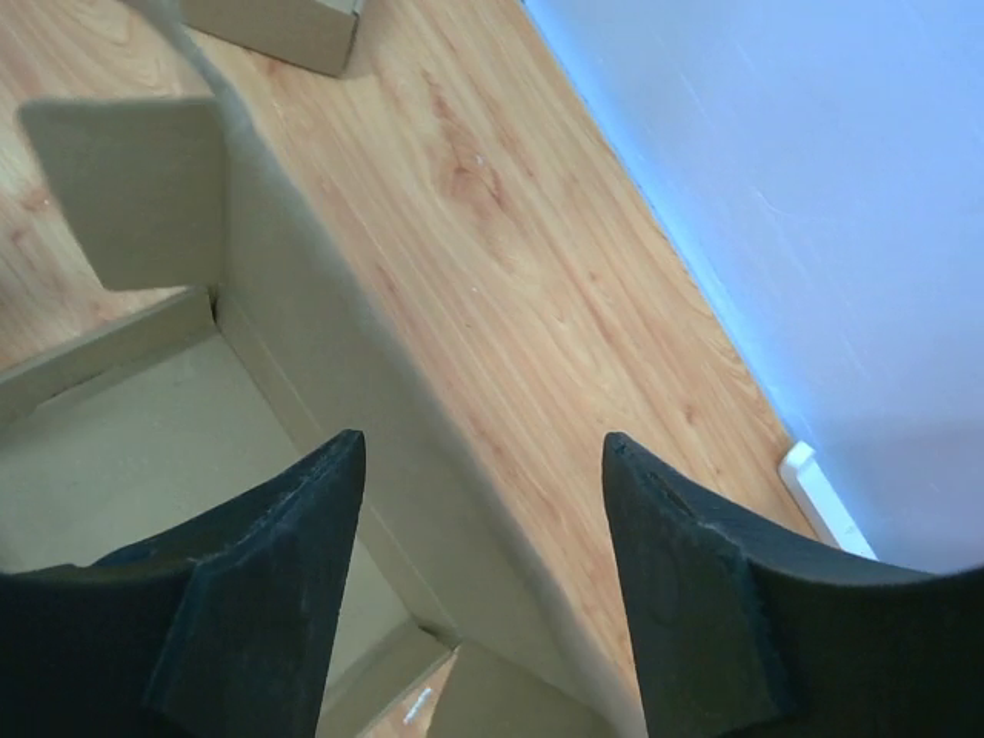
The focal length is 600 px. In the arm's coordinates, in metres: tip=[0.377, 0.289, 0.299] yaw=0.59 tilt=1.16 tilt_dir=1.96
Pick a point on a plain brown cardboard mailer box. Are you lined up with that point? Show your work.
Plain brown cardboard mailer box: pixel (206, 391)
Going straight down, the gripper lands at: (306, 491)
Error right in the picture ≈ -0.066 m
Error up in the picture ≈ 0.061 m
Picture right, in the arm's axes = (cos(yaw), sin(yaw)) = (cos(0.59), sin(0.59)) = (0.831, 0.556)
Picture up, in the arm's axes = (-sin(yaw), cos(yaw)) = (-0.556, 0.831)
Move = error right × picture right + error up × picture up = -0.066 × (0.831, 0.556) + 0.061 × (-0.556, 0.831) = (-0.089, 0.014) m
Target = tip + move = (0.377, 0.289) + (-0.089, 0.014) = (0.288, 0.303) m
Distance to move = √((-0.089)² + 0.014²) = 0.090 m
Lined up (within 0.02 m)? 0.090 ≥ 0.02, so no
